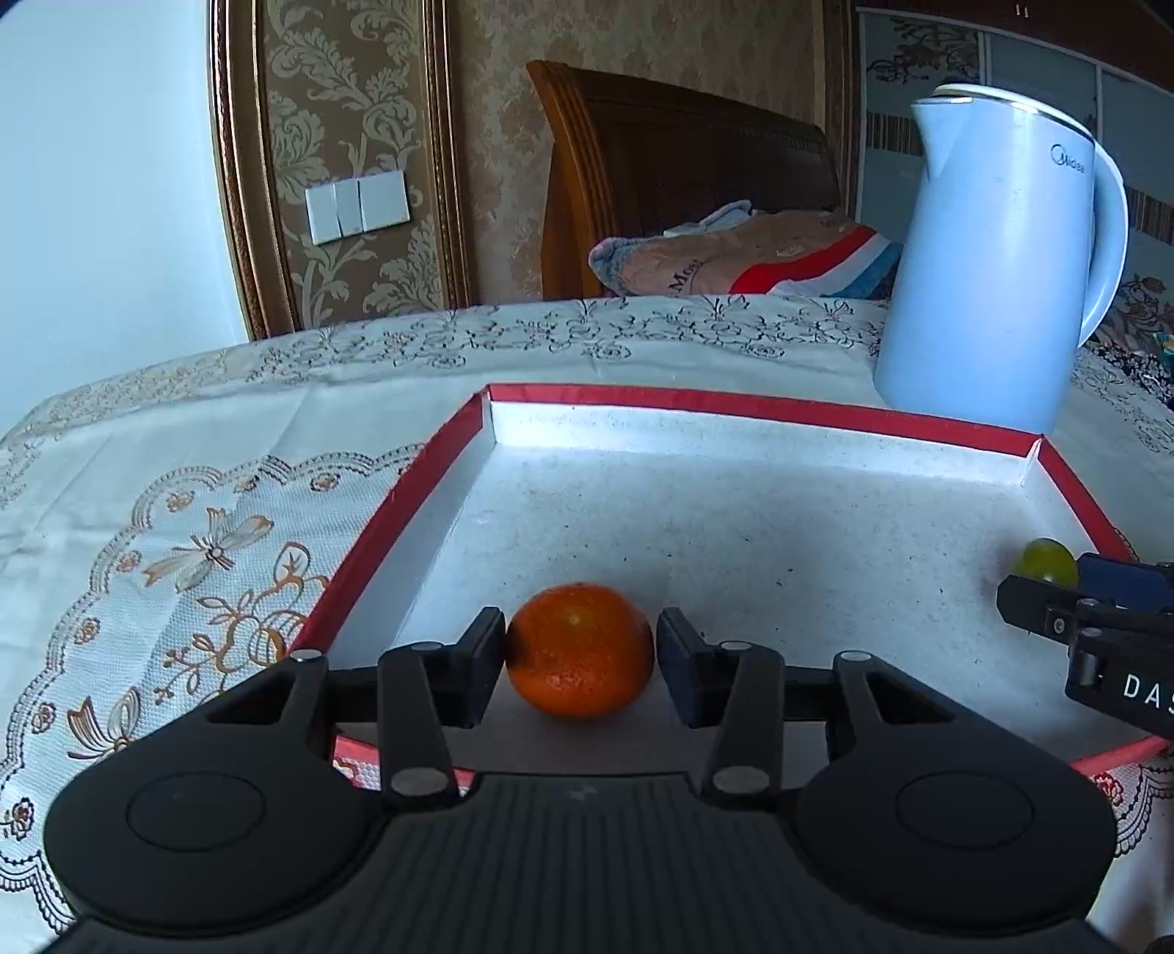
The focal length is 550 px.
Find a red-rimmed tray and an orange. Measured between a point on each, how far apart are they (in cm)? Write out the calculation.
Red-rimmed tray: pixel (734, 404), depth ~ 25.9 cm
Orange: pixel (580, 639), depth ~ 14.7 cm
Difference in the image plane ~ 11.1 cm
Depth difference = 25.9 - 14.7 = 11.2 cm
Total distance = sqrt(difference in the image plane**2 + depth difference**2) = sqrt(11.1**2 + 11.2**2) = 15.8 cm
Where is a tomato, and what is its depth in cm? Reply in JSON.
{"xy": [1046, 560], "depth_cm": 16.2}
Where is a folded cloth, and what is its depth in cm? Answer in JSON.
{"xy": [742, 254], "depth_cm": 102.4}
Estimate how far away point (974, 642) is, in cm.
16.8
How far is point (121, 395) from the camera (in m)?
0.414
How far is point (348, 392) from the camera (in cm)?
35.4
